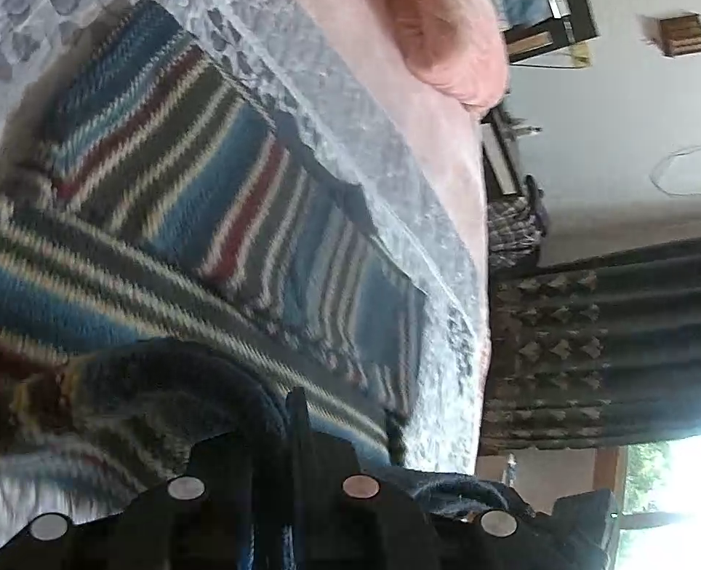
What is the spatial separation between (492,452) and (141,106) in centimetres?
239.3

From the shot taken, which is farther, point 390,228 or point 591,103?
point 591,103

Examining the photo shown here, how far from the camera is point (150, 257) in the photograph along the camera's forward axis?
26.1cm

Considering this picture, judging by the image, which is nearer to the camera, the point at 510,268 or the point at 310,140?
the point at 310,140

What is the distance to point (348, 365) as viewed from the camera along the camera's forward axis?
434 millimetres

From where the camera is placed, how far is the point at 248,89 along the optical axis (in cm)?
37.7

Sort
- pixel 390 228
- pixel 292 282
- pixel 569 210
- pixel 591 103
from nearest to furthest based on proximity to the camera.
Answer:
pixel 292 282, pixel 390 228, pixel 591 103, pixel 569 210

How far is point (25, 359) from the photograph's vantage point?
179mm

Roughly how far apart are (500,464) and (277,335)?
7.178 feet

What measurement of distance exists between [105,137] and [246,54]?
211 mm

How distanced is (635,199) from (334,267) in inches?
102.19

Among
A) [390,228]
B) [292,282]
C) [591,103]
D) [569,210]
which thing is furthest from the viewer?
[569,210]

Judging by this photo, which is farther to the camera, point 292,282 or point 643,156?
point 643,156

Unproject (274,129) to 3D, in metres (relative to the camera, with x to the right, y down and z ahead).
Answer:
(-0.064, -0.138, 0.372)

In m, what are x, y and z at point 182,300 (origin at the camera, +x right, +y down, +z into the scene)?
(-0.112, 0.010, 0.283)

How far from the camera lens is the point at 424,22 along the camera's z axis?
2.473ft

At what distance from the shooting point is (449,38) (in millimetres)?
748

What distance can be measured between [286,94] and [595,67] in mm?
1909

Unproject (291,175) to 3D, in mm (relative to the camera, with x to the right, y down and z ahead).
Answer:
(-50, -95, 377)

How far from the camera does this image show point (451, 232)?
2.736 feet

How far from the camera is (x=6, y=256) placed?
173mm

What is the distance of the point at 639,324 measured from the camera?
2133 mm

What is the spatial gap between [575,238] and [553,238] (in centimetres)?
15.3
